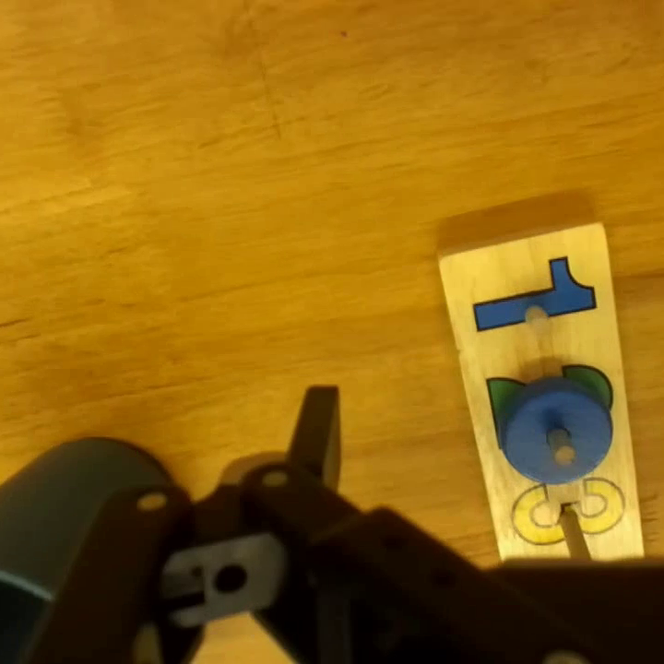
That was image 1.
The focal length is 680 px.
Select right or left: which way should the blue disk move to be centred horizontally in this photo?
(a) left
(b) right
a

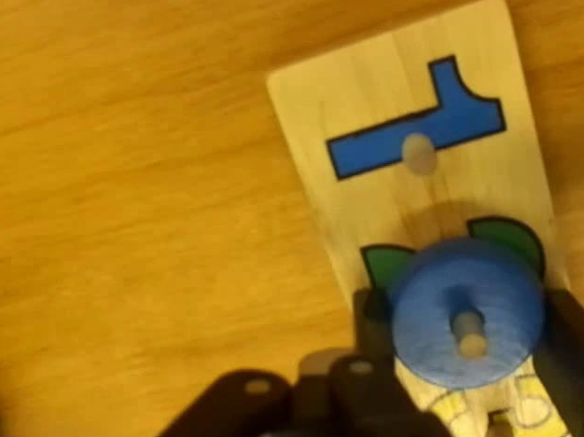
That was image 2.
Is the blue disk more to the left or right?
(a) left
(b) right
b

